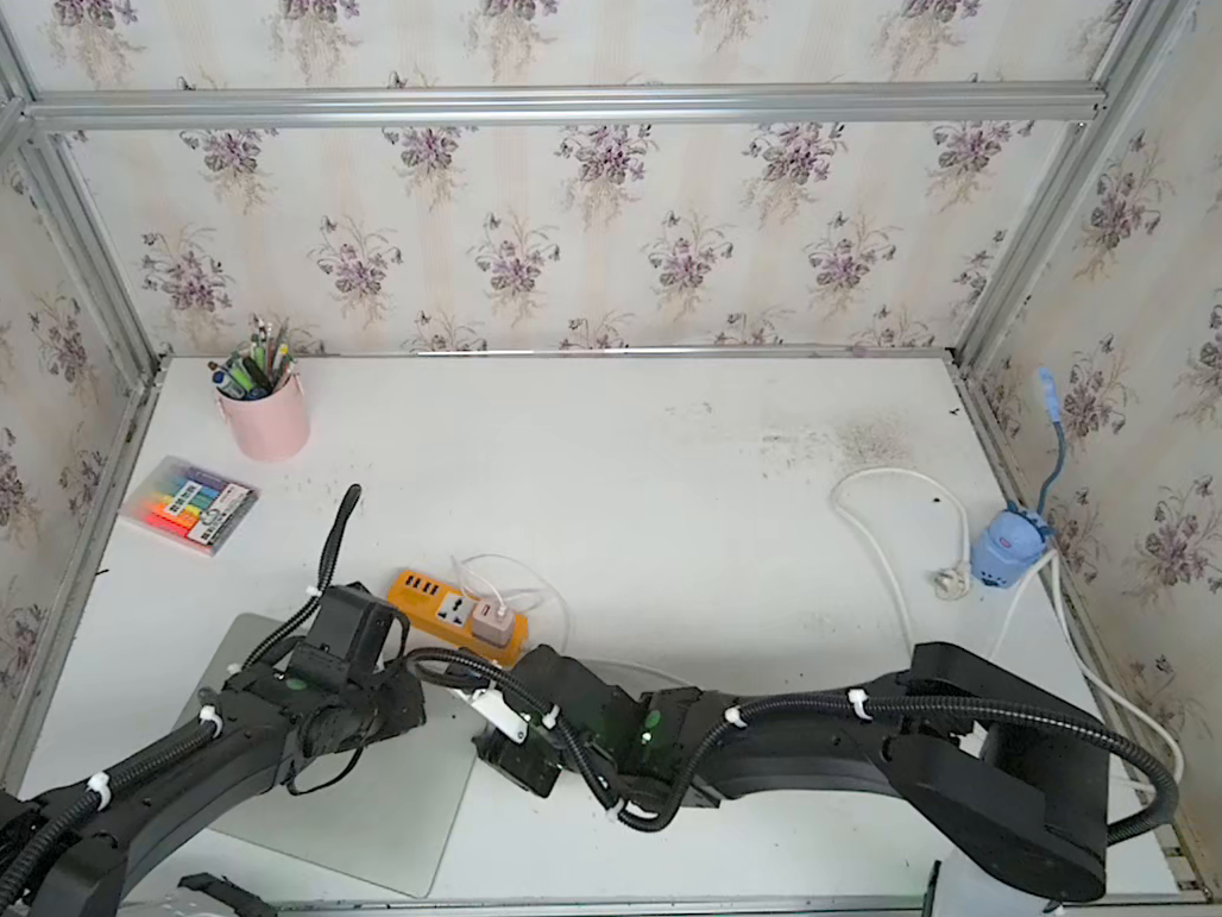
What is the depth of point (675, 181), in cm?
107.4
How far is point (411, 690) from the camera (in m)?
0.789
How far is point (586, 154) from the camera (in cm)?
105.2
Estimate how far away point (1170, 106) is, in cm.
89.7
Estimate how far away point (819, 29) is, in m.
0.939
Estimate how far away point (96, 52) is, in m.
0.924
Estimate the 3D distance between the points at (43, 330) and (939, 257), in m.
1.132
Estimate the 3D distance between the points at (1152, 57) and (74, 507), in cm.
131.9
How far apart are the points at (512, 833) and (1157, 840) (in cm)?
60.9
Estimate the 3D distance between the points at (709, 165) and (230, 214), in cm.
59.4
